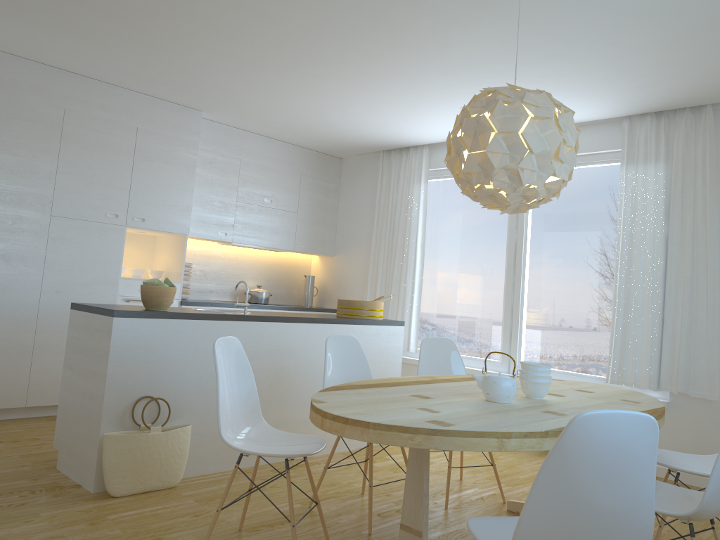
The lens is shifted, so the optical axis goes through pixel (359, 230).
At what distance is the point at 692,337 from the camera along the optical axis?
440 centimetres

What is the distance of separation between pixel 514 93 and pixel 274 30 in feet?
5.48

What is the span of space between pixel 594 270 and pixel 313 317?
7.87ft

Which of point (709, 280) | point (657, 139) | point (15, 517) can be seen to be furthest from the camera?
point (657, 139)

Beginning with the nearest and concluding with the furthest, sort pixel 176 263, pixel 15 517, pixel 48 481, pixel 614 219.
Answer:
pixel 15 517
pixel 48 481
pixel 614 219
pixel 176 263

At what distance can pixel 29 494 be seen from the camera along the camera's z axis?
3.14m

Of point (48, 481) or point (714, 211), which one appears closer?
point (48, 481)

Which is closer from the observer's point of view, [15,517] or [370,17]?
[15,517]

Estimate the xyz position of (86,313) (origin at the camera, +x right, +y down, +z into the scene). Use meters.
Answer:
(-1.57, 0.47, 3.57)

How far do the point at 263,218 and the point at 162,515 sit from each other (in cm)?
380

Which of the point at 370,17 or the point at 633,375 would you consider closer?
the point at 370,17

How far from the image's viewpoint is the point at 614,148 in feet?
16.6

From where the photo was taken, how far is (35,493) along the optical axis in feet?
10.4

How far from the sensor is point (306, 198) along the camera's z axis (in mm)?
6918

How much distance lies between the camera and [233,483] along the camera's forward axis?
3582 millimetres

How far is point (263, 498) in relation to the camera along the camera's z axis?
11.0 ft

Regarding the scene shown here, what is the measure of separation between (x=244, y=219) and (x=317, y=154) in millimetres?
1252

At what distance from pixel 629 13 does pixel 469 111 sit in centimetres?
111

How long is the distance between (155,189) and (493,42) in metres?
3.19

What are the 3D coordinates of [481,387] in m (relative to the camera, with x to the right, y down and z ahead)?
(0.53, 0.68, 2.70)

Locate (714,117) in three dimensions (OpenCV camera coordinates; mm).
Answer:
(2595, -831, 4552)

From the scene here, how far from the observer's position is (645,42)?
141 inches

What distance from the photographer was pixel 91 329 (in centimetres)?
350
